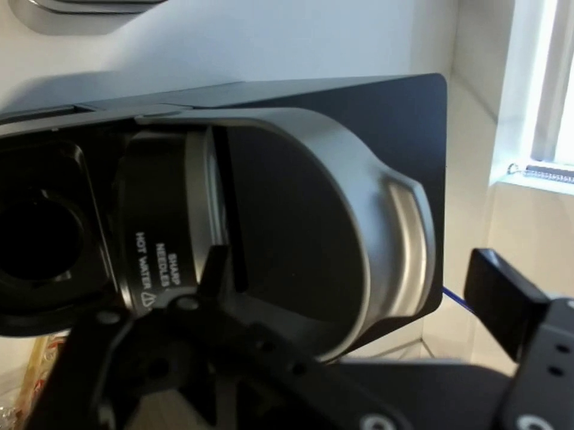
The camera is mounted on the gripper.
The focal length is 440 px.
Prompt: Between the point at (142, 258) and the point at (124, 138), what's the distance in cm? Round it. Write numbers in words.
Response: ten centimetres

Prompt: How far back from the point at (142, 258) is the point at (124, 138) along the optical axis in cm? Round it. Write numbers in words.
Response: eight centimetres

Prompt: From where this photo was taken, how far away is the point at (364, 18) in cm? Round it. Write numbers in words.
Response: sixty-nine centimetres

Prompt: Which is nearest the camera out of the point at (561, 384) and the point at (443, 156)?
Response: the point at (561, 384)

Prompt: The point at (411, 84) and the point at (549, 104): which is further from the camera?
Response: the point at (549, 104)

